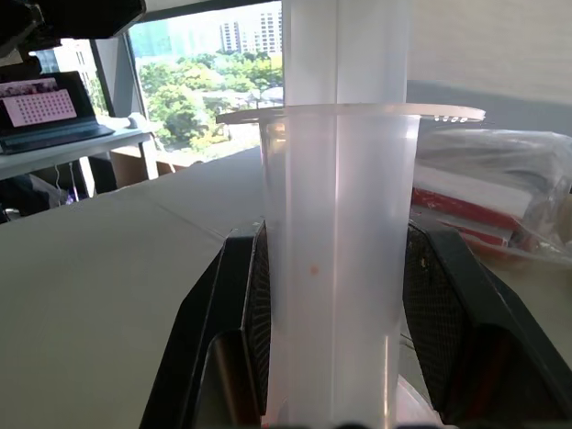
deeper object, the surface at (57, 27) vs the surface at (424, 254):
surface at (57, 27)
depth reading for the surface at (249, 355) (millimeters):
62
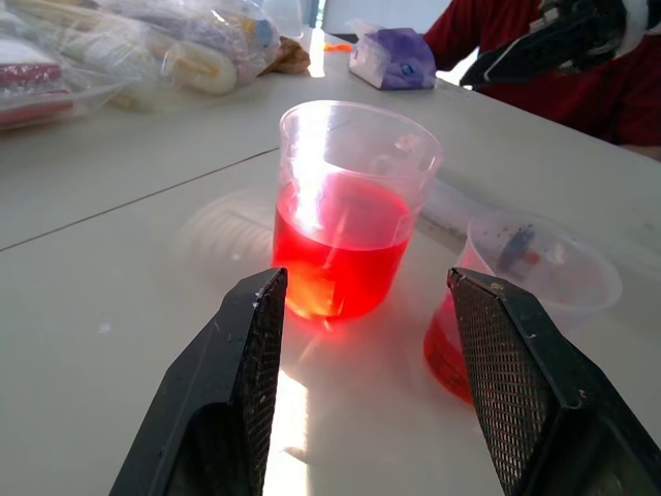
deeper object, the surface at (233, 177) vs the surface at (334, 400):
surface at (233, 177)
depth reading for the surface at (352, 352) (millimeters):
245
